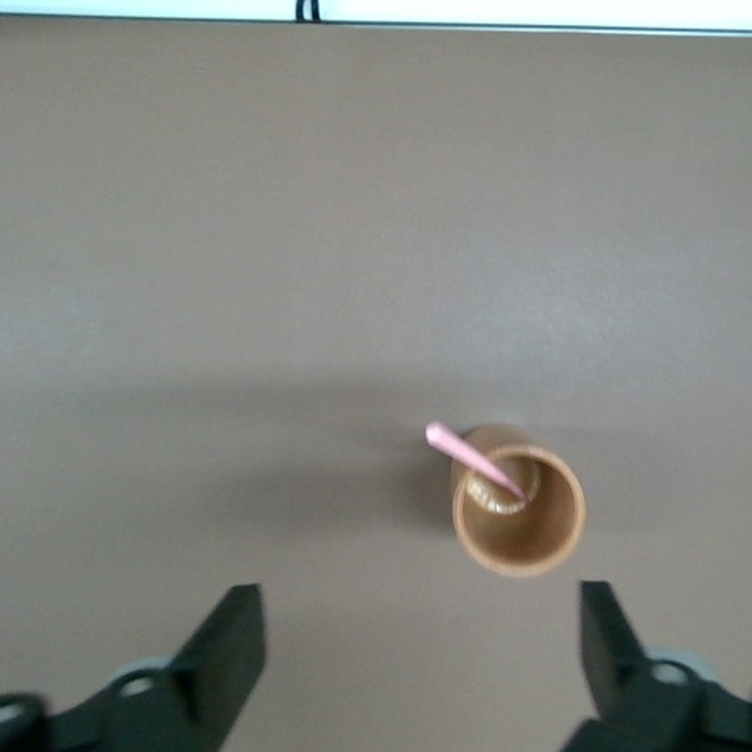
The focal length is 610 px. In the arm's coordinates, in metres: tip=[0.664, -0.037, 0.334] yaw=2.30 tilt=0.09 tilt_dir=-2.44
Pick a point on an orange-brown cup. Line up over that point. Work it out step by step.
Orange-brown cup: at (514, 539)
Where the gripper would land: (443, 441)
Error right in the image: about 0.052 m
Error up in the image: about -0.065 m
Image right, in the arm's axes = (cos(yaw), sin(yaw)) = (cos(2.30), sin(2.30)) = (-0.666, 0.746)
Image up, in the arm's axes = (-sin(yaw), cos(yaw)) = (-0.746, -0.666)
Move = error right * image right + error up * image up = 0.052 * (-0.666, 0.746) + (-0.065) * (-0.746, -0.666) = (0.014, 0.082) m
Goal = tip + move = (0.664, -0.037) + (0.014, 0.082) = (0.678, 0.045) m
Length of the move = sqrt(0.014^2 + 0.082^2) = 0.083 m
Already lined up (within 0.02 m)? 0.083 >= 0.02, so no
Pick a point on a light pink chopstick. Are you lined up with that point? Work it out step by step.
Light pink chopstick: at (442, 437)
Where the gripper would land: (443, 441)
Error right in the image: about 0.003 m
Error up in the image: about 0.024 m
Image right, in the arm's axes = (cos(yaw), sin(yaw)) = (cos(2.30), sin(2.30)) = (-0.666, 0.746)
Image up, in the arm's axes = (-sin(yaw), cos(yaw)) = (-0.746, -0.666)
Move = error right * image right + error up * image up = 0.003 * (-0.666, 0.746) + 0.024 * (-0.746, -0.666) = (-0.020, -0.014) m
Goal = tip + move = (0.664, -0.037) + (-0.020, -0.014) = (0.644, -0.051) m
Length of the move = sqrt((-0.020)^2 + (-0.014)^2) = 0.024 m
Lined up (within 0.02 m)? 0.024 >= 0.02, so no
